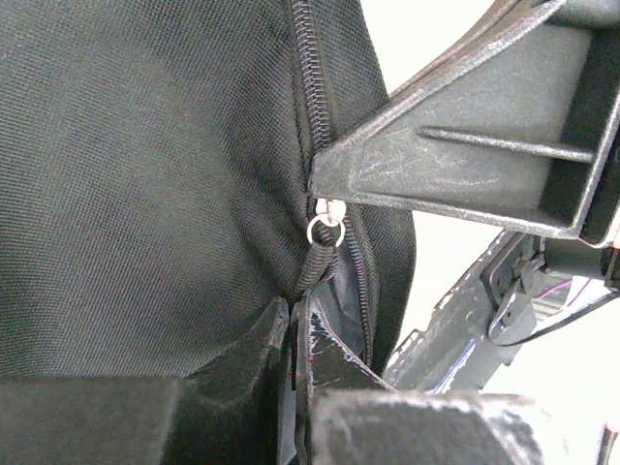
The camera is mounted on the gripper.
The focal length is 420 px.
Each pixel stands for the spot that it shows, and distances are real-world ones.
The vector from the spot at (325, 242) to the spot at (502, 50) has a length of 0.081 meters.
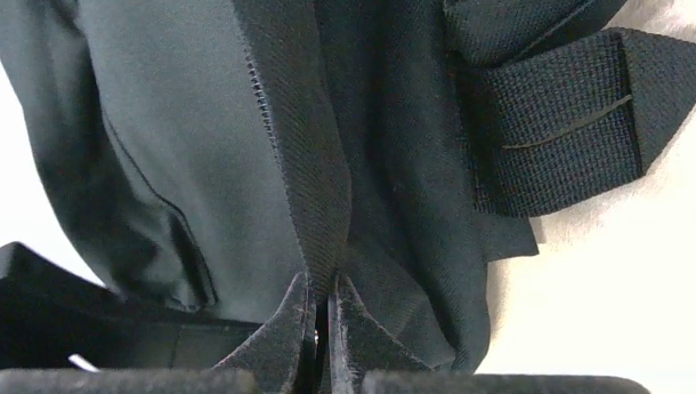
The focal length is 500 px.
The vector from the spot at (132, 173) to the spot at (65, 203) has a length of 0.050 meters.
